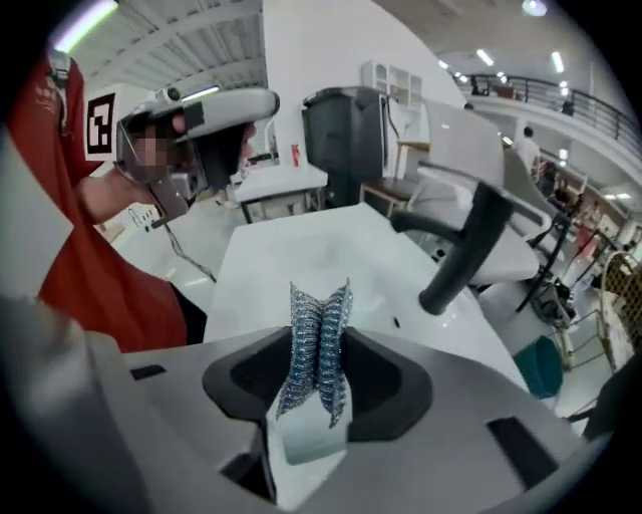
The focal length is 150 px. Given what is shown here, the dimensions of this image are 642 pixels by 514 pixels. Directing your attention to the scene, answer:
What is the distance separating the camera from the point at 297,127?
111.6 centimetres

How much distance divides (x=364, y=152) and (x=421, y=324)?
1.108m

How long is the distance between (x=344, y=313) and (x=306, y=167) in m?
1.150

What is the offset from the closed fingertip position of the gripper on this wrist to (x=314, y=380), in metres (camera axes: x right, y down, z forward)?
(0.001, 0.038, -0.014)

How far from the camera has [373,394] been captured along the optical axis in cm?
6.4

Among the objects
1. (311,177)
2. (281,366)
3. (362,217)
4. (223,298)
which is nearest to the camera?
(281,366)

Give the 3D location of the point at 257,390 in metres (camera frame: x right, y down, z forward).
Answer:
(-0.035, 0.072, 0.062)

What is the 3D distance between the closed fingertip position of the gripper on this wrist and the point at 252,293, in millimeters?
198

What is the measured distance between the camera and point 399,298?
0.716 ft

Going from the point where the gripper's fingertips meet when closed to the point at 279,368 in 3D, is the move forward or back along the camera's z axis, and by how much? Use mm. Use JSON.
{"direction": "back", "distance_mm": 25}

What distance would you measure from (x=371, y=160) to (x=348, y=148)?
200 mm

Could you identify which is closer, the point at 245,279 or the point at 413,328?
the point at 413,328

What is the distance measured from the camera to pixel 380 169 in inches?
40.37

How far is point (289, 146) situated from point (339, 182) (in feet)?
2.045

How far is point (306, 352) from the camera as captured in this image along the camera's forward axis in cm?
9.4

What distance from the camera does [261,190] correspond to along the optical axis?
28.91 inches

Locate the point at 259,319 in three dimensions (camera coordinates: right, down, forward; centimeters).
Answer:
(-10.0, 10.1, 22.1)

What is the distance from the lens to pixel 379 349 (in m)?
0.069

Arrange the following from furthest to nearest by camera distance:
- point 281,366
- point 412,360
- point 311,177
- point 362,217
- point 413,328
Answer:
point 311,177 > point 362,217 > point 413,328 > point 281,366 > point 412,360

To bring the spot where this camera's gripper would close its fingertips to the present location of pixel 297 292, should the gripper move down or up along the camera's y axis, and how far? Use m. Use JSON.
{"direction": "up", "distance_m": 0.026}

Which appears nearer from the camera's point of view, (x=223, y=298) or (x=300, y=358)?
(x=300, y=358)

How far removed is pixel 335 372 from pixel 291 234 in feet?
1.082

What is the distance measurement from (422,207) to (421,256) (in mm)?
422

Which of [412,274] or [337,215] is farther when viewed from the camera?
[337,215]

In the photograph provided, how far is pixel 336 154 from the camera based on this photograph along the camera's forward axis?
3.196 feet

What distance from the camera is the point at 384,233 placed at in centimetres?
34.0

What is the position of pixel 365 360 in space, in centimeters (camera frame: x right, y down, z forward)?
(2.4, 5.9, 7.4)
